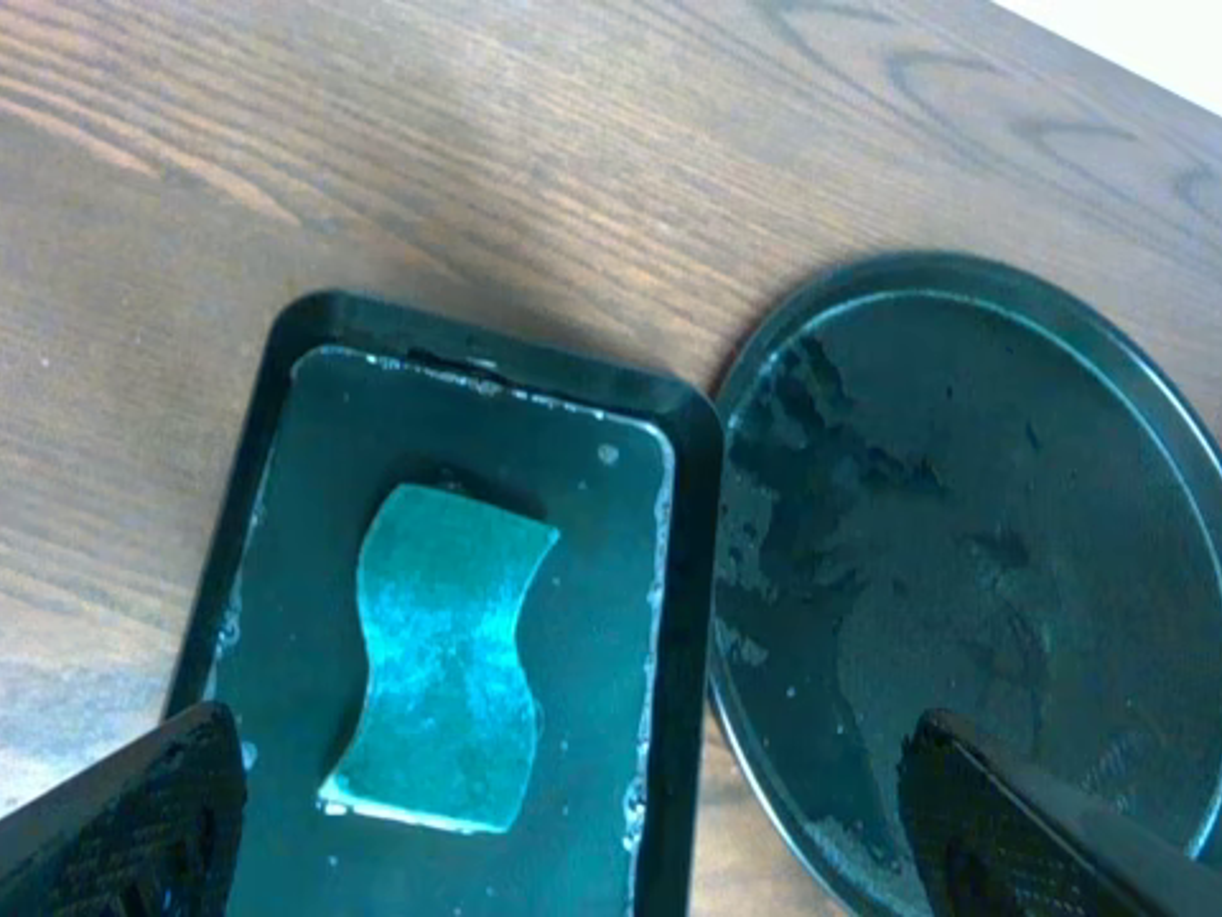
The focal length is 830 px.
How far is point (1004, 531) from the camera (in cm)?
43.0
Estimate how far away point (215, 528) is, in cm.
29.7
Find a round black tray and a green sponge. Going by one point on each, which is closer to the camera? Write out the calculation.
Round black tray: at (994, 559), depth ≈ 42.4 cm
Green sponge: at (434, 767), depth ≈ 28.9 cm
Comparison: 28.9 < 42.4
Closer to the camera: green sponge
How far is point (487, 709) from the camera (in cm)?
30.0
